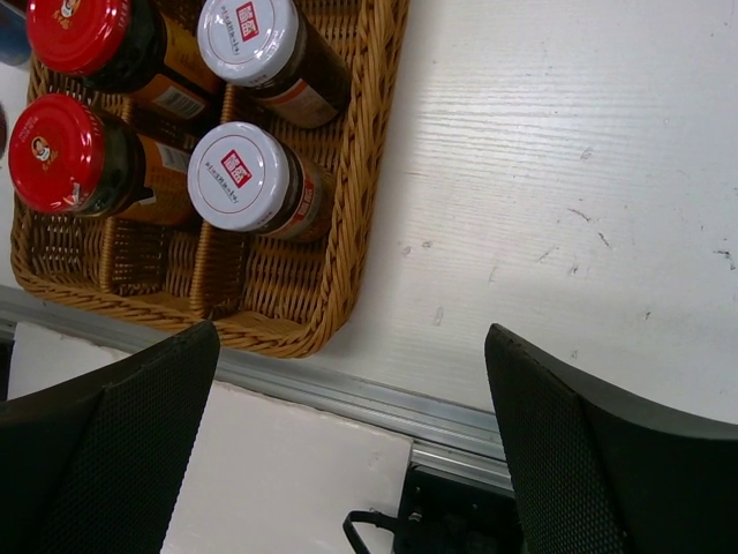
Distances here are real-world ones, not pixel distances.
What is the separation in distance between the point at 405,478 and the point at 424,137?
0.246 metres

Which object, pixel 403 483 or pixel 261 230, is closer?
pixel 261 230

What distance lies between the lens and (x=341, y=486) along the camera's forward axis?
1.115 ft

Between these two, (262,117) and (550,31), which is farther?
(262,117)

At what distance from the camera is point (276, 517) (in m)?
0.357

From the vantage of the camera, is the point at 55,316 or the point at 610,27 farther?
the point at 55,316

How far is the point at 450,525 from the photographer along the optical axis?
0.316 meters

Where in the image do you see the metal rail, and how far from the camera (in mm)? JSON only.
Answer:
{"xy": [381, 404], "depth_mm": 336}

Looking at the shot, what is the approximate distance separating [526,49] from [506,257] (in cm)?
14.2

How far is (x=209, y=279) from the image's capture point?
1.040 feet

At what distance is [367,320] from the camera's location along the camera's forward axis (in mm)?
339

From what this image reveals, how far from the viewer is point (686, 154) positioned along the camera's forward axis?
27.4 cm

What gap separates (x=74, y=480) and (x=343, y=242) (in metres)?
0.212

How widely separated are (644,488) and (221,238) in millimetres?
303

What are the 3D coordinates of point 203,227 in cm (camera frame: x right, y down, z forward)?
(-11.3, -3.8, 30.8)

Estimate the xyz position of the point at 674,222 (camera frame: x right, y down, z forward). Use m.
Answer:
(0.189, -0.038, 0.277)

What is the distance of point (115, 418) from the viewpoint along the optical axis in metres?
0.091

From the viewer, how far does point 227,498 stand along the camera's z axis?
1.217ft
